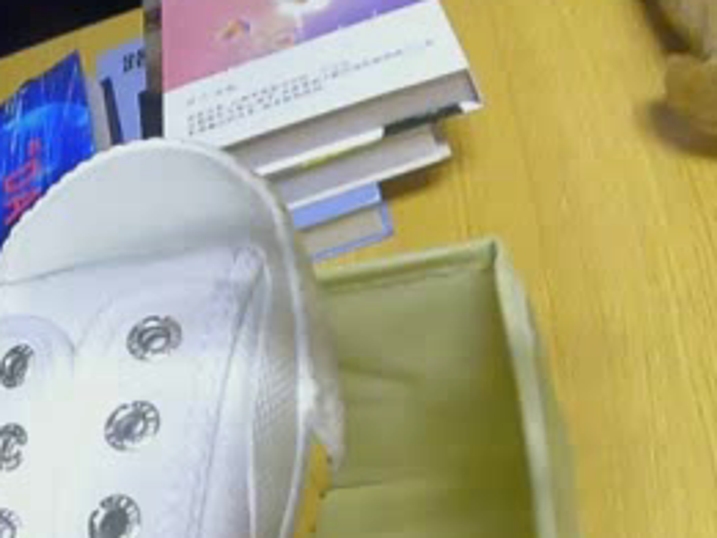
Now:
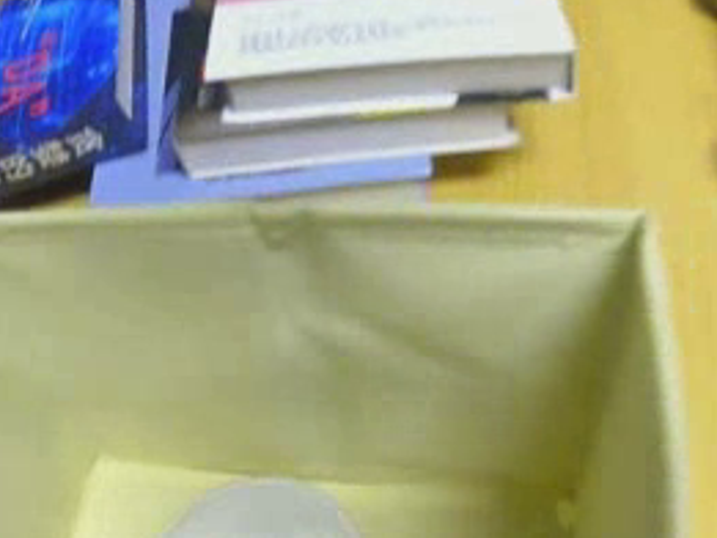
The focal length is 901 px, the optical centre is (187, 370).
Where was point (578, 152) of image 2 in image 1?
[511, 144]
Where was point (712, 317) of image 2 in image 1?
[658, 267]
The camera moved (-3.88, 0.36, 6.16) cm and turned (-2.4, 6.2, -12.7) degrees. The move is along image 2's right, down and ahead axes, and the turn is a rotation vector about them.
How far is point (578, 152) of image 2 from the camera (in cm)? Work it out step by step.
In image 1: (511, 144)
Lens distortion: too large to triangulate
Depth by eye: about 42.7 cm
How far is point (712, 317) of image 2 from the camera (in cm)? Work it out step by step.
In image 1: (658, 267)
Lens distortion: too large to triangulate
Depth by eye: about 35.2 cm
